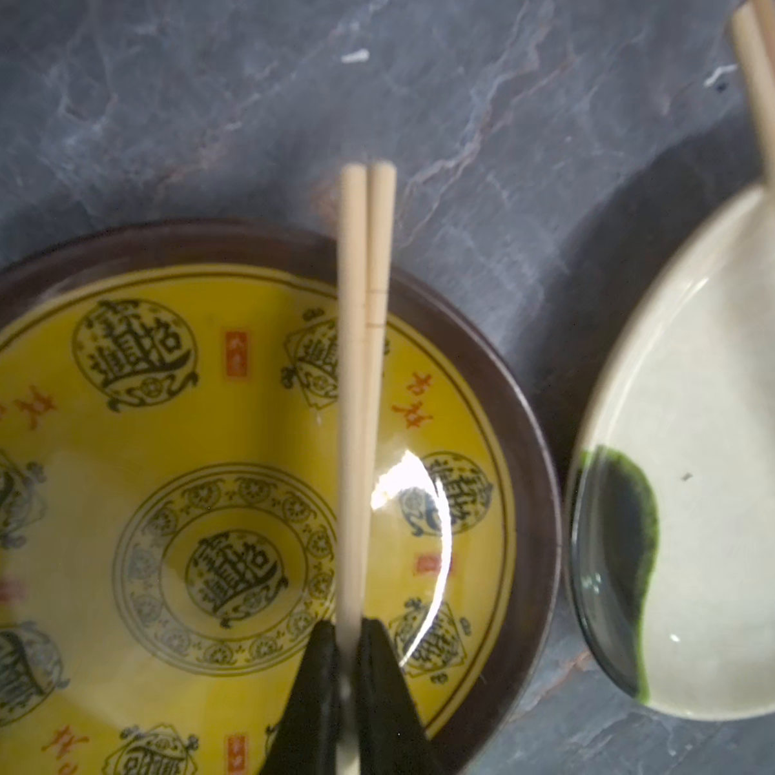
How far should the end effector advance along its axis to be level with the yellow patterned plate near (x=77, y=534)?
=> approximately 0.009 meters
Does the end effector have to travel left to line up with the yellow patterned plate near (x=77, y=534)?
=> yes
